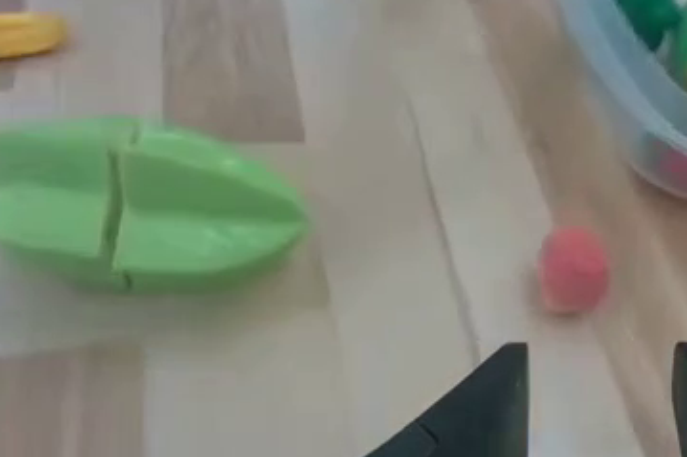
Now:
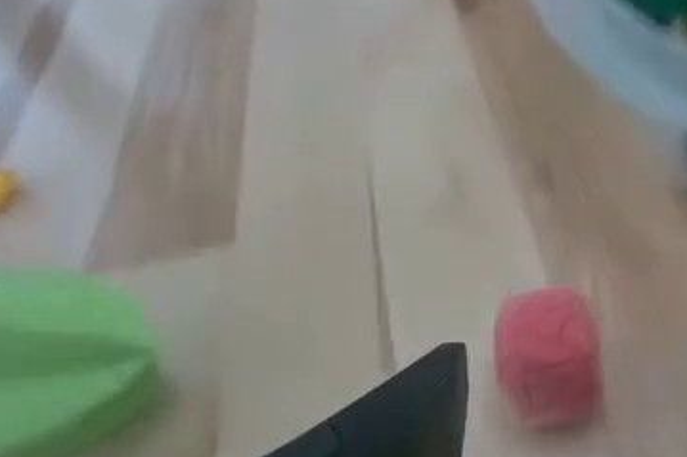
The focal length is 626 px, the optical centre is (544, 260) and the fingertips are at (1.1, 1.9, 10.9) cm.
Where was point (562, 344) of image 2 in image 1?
[597, 262]
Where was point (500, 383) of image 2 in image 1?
[549, 281]
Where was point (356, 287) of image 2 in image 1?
[417, 201]
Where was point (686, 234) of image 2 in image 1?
[634, 202]
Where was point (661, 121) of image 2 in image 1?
[637, 121]
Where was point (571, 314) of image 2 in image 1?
[599, 244]
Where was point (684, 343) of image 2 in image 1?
[636, 274]
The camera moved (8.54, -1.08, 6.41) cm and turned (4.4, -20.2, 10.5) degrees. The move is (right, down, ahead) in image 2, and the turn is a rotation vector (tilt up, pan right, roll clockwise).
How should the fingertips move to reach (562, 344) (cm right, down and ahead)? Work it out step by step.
Match in image 1: (597, 262)
Lens distortion: small
With the camera's turn undone = (597, 262) rotated by (-4.4, 20.2, -10.5) degrees = (840, 281)
Disparity in x = 840 - 562 = 278 px
Pixels from centre = 840 - 544 = 296 px
Depth = (focal length · move right - pixels from centre · move ahead) / disparity = (626 · 8.54 - 296 · 6.41) / 278 = (5346.04 - 1897.36) / 278 = 3448.68 / 278 = 12.4 cm
Right of the camera = (x - centre x) · depth / focal length = (562 - 544) · 12.4 / 626 = 0.4 cm
Down from the camera = (y - centre y) · depth / focal length = (344 - 260) · 12.4 / 626 = 1.7 cm
Offset = (right, down, depth) - fingertips = (0.4, 1.7, 12.4) - (1.1, 1.9, 10.9) = (-0.7, -0.2, 1.5) cm
Would the fingertips close on that exact spot? maybe
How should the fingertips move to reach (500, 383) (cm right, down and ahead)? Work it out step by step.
Match in image 1: (549, 281)
Lens distortion: small
With the camera's turn undone = (549, 281) rotated by (-4.4, 20.2, -10.5) degrees = (788, 310)
Disparity in x = 788 - 500 = 288 px
Pixels from centre = 788 - 544 = 244 px
Depth = (focal length · move right - pixels from centre · move ahead) / disparity = (626 · 8.54 - 244 · 6.41) / 288 = (5346.04 - 1564.04) / 288 = 3782 / 288 = 13.1 cm
Right of the camera = (x - centre x) · depth / focal length = (500 - 544) · 13.1 / 626 = -0.9 cm
Down from the camera = (y - centre y) · depth / focal length = (383 - 260) · 13.1 / 626 = 2.6 cm
Offset = (right, down, depth) - fingertips = (-0.9, 2.6, 13.1) - (1.1, 1.9, 10.9) = (-2.0, 0.7, 2.2) cm
Would the fingertips close on that exact spot? no
